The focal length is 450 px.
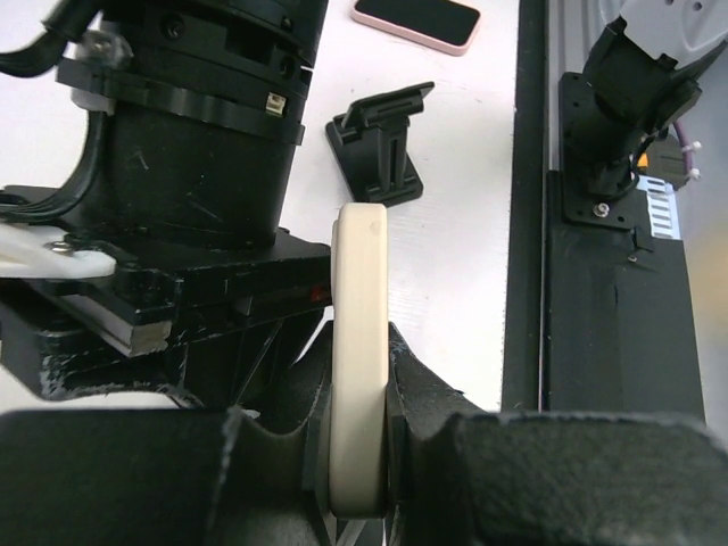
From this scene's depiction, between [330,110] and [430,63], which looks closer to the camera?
[330,110]

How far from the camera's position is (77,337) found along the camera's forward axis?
0.303 feet

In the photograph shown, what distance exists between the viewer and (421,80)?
50.7 centimetres

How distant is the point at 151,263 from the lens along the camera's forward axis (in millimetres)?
95

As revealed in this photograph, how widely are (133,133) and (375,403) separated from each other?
8.5 cm

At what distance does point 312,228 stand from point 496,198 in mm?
186

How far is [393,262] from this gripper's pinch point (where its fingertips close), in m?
0.269

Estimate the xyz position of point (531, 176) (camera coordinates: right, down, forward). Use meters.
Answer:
(0.172, -0.107, 0.462)

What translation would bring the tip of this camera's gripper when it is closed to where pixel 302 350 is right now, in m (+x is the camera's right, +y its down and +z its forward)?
(-0.026, 0.013, 0.040)

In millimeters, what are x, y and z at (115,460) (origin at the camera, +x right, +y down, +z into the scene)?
(-18, 13, 32)

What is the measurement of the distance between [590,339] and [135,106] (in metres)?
0.390

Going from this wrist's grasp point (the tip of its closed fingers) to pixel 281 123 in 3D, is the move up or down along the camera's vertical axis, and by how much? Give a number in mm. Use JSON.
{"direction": "up", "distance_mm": 59}

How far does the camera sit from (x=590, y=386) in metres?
0.373

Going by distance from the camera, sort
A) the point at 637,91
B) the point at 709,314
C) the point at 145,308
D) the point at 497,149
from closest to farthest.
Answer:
the point at 145,308 < the point at 637,91 < the point at 709,314 < the point at 497,149

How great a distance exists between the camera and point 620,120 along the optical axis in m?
0.396

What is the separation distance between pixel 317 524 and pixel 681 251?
47.2 centimetres

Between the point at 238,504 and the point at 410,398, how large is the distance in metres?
0.046

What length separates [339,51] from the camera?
0.519 metres

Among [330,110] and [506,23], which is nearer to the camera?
[330,110]

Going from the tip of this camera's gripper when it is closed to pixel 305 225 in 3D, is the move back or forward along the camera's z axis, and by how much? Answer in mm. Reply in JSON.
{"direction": "forward", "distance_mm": 278}

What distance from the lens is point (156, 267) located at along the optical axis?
0.094m

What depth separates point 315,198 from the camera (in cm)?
43.9

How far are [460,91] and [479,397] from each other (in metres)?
0.337

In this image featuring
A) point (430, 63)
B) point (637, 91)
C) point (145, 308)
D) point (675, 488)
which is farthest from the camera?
point (430, 63)

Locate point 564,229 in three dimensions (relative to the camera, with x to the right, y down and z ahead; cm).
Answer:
(19.2, -5.0, 43.1)

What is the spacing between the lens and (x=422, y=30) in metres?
0.524

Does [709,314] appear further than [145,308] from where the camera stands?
Yes
